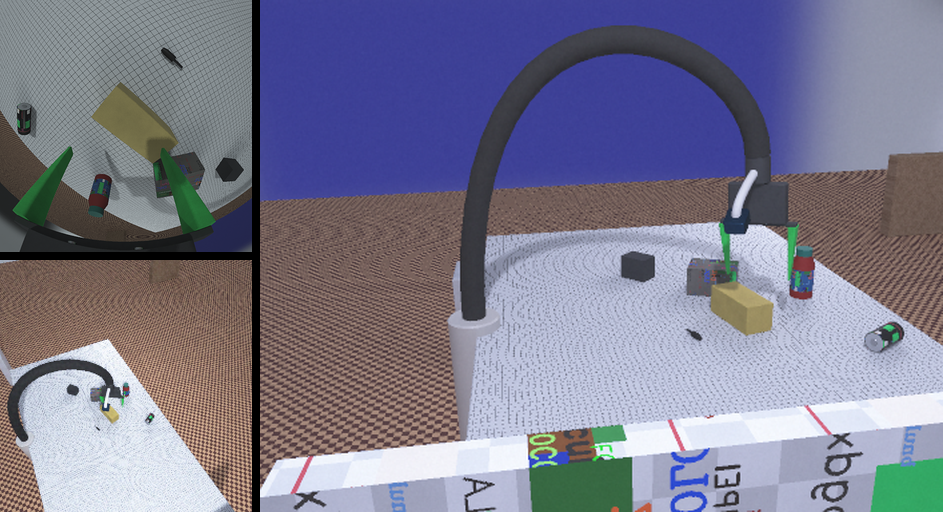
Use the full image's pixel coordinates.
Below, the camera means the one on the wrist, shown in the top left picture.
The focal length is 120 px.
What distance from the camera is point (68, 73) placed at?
172 millimetres

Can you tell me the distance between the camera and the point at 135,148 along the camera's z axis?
0.167 metres

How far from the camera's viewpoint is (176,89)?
0.581 feet

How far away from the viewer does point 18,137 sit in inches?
43.94

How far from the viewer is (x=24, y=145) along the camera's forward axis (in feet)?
3.813

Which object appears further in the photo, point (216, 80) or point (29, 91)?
point (29, 91)

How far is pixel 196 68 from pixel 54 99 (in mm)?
249

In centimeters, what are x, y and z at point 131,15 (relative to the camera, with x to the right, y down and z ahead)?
(0.8, -16.4, 12.9)

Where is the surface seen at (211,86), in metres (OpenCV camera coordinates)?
(0.148, -0.067, 0.169)

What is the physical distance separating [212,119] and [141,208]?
335 mm

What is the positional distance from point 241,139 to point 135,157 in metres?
0.271

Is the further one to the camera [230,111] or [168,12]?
[230,111]

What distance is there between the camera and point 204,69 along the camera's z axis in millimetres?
157

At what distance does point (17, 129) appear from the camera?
22.8 centimetres

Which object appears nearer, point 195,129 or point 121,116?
point 121,116

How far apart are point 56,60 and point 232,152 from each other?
43.6cm

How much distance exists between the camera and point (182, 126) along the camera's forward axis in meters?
0.204
